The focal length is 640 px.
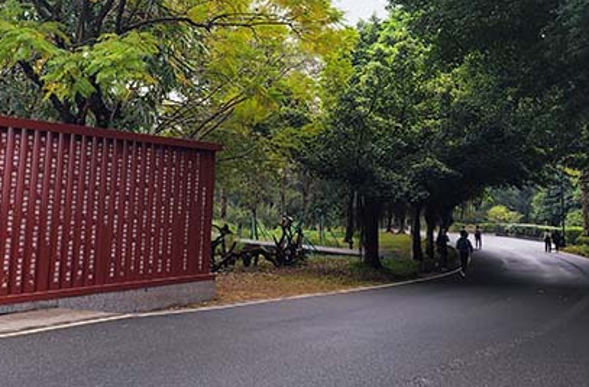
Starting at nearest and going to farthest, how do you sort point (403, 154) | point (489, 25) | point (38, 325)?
point (38, 325)
point (489, 25)
point (403, 154)

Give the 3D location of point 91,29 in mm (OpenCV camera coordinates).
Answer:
(-3649, -2984, 12004)

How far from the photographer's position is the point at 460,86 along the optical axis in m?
19.9

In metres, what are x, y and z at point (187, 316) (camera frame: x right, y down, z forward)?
(-1.56, 1.82, 9.84)

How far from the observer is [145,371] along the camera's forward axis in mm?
6274

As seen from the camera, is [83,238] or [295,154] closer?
[83,238]

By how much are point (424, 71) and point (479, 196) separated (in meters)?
15.2

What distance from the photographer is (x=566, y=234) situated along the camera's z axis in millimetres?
48344

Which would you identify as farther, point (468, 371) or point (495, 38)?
point (495, 38)

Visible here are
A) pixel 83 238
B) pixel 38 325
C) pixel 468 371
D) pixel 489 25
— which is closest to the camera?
pixel 468 371

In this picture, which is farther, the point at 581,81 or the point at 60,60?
the point at 581,81

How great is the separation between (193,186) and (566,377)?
7.56 metres

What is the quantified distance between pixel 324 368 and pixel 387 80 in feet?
44.8

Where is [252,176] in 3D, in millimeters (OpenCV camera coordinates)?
(-1603, -697, 25435)

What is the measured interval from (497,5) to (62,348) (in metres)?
9.45

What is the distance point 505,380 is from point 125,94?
784 centimetres

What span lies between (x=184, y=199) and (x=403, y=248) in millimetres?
22946

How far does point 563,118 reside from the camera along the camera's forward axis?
1683 centimetres

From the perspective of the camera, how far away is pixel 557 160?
23.0 meters

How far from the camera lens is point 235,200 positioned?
45194 mm

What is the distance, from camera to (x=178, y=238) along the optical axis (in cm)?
1168

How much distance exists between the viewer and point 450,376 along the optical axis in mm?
6255

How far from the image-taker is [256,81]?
12.6 m
